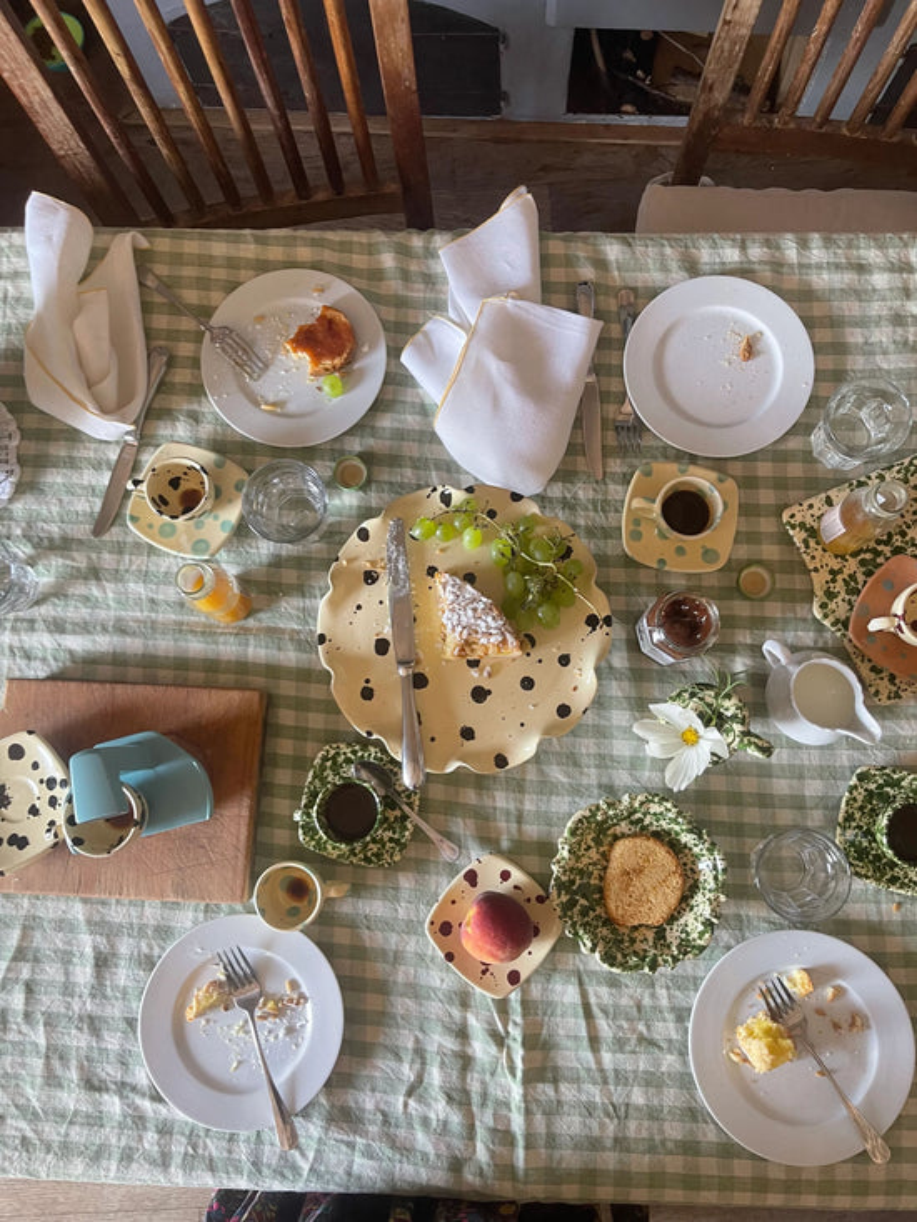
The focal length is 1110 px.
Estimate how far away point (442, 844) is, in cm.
104.0
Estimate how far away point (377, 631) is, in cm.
104.8
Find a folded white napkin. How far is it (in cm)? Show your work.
Pixel: (502, 357)
Edge pixels: (506, 200), (512, 490)
Apparent span = sqrt((512 - 506)^2 + (490 - 200)^2) = 290 px
Real span: about 28.2 cm
Distance = focal length * real span / apparent span = 1110 * 28.2 / 290 = 107.9 cm
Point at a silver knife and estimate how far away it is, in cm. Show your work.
Pixel: (405, 652)
Edge pixels: (395, 519), (415, 786)
Apparent span = sqrt((415 - 395)^2 + (786 - 519)^2) = 268 px
Real span: about 24.8 cm
Distance = focal length * real span / apparent span = 1110 * 24.8 / 268 = 102.7 cm
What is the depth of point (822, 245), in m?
1.115
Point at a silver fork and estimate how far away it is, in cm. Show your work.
Pixel: (250, 1004)
Edge pixels: (230, 947), (290, 1149)
Apparent span = sqrt((290 - 230)^2 + (1149 - 947)^2) = 211 px
Real span: about 19.5 cm
Distance = focal length * real span / apparent span = 1110 * 19.5 / 211 = 102.6 cm
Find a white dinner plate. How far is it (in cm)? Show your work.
Pixel: (222, 1039)
Edge pixels: (182, 1114), (300, 934)
Apparent span = sqrt((300 - 182)^2 + (1114 - 934)^2) = 215 px
Real span: about 19.9 cm
Distance = focal length * real span / apparent span = 1110 * 19.9 / 215 = 102.7 cm
